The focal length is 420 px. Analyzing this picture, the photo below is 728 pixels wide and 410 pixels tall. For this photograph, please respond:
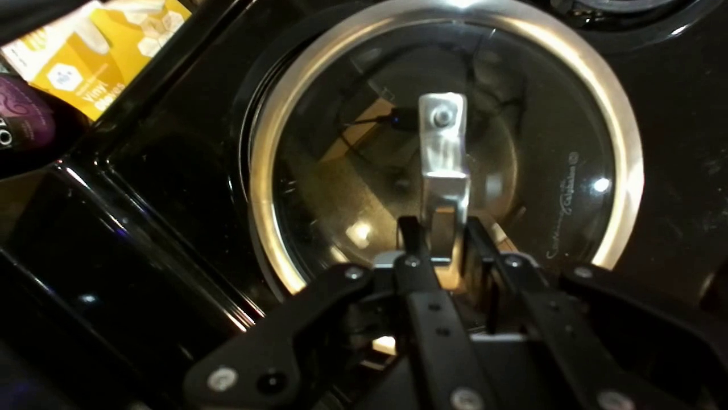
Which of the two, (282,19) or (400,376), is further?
(282,19)

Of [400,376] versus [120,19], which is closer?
[400,376]

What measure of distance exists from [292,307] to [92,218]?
11.64 inches

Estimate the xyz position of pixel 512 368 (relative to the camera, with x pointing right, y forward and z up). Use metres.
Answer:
(0.031, 0.088, -0.034)

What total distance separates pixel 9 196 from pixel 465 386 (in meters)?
0.360

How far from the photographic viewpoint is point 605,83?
0.580ft

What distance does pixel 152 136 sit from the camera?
1.071ft

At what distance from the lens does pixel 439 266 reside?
0.521 feet

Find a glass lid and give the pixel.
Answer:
[352, 147]

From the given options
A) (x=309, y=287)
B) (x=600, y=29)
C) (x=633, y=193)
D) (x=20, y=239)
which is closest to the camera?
(x=309, y=287)

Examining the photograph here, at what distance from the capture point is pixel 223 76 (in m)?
0.313

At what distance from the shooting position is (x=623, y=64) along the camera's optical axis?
0.295 metres

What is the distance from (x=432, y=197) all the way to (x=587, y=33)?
221 millimetres

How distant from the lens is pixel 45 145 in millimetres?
324

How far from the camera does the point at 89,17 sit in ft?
0.987

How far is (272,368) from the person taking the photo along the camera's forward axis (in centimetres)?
8.6

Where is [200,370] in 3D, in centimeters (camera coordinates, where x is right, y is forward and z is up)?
(-3.4, 8.5, -3.4)

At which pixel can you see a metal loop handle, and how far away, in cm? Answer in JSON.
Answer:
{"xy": [442, 150], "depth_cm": 15.7}

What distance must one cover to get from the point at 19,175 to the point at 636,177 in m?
0.388
